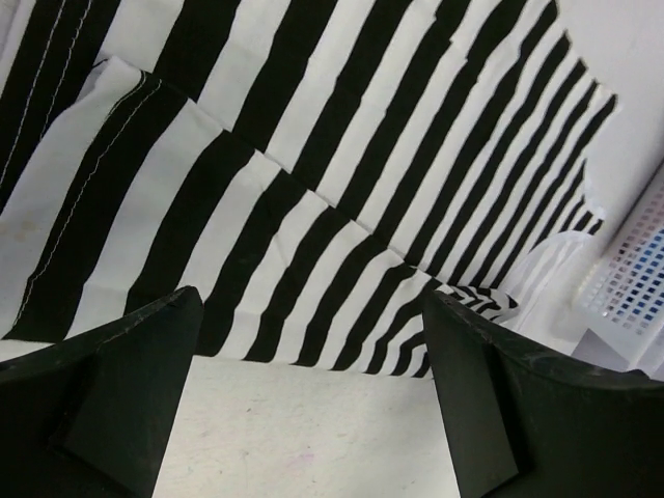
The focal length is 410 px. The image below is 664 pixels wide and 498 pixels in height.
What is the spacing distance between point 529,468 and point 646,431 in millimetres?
29

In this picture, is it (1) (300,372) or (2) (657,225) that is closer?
(1) (300,372)

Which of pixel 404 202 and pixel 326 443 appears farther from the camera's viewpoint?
pixel 326 443

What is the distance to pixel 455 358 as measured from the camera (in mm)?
112

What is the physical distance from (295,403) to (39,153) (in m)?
0.230

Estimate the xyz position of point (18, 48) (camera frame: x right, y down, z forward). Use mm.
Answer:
(-98, -65, 129)

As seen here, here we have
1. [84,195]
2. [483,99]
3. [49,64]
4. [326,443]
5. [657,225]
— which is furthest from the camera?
[657,225]

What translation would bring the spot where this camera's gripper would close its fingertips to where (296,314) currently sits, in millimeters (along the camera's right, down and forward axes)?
(-12, 23, 110)

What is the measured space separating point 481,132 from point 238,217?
0.188 metres

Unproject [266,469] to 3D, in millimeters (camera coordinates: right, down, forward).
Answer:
(-46, 170, 318)

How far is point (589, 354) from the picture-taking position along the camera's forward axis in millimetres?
739

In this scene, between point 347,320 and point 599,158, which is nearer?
point 347,320

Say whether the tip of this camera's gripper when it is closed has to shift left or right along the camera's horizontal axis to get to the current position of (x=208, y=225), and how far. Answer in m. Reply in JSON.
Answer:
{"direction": "left", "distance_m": 0.051}

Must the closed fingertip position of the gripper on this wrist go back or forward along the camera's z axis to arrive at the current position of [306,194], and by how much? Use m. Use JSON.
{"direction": "forward", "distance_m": 0.072}

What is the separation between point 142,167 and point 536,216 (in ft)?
1.190

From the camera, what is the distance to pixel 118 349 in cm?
9.4

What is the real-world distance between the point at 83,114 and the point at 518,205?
13.43 inches

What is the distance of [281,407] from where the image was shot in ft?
0.966

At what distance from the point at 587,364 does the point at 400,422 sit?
0.380 metres

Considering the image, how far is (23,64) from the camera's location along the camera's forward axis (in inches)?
5.17

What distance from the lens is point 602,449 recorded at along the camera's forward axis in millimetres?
57

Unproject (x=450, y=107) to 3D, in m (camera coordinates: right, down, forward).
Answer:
(0.080, -0.092, 0.257)

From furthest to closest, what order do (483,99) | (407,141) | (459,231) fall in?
(459,231) > (483,99) > (407,141)

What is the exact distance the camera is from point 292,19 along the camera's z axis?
0.175 m

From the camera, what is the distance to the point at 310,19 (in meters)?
0.180

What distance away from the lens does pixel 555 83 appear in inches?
12.32

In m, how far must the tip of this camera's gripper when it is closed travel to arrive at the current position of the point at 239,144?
0.083
